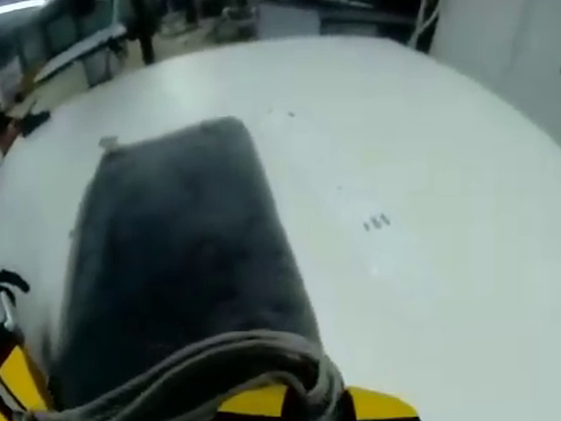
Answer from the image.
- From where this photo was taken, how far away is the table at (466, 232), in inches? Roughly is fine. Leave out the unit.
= 9
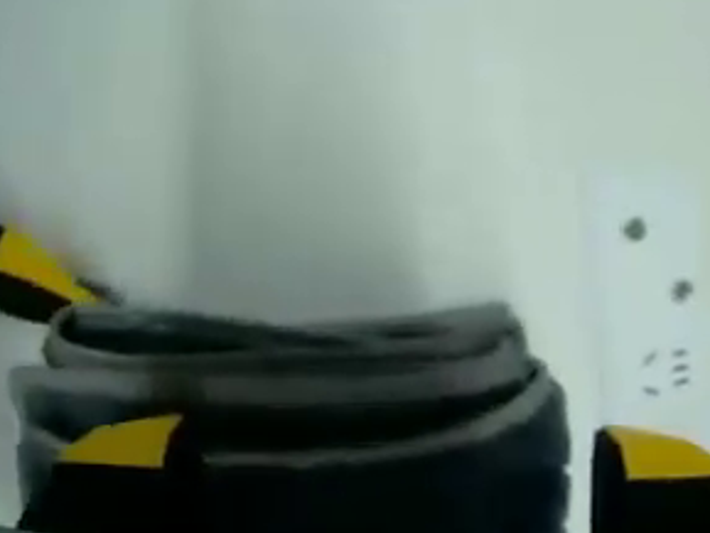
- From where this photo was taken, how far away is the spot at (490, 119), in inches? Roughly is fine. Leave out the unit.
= 8
